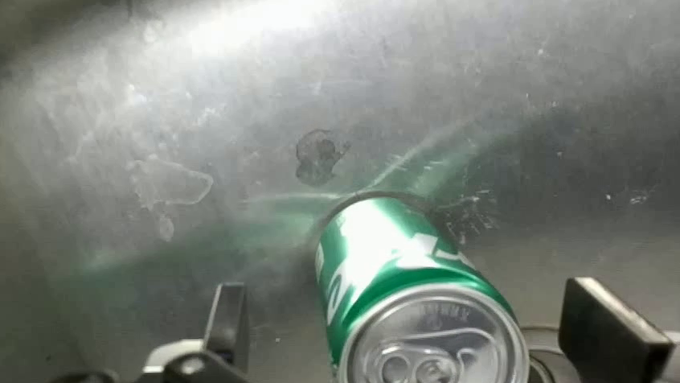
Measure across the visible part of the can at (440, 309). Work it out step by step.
True size ≈ 5.2 cm
Edges: (326, 329), (504, 299)
Size in the image = √((504 - 326)² + (329 - 299)²) = 181 px
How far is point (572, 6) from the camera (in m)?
0.236
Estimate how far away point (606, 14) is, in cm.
23.7
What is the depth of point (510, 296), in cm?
27.3
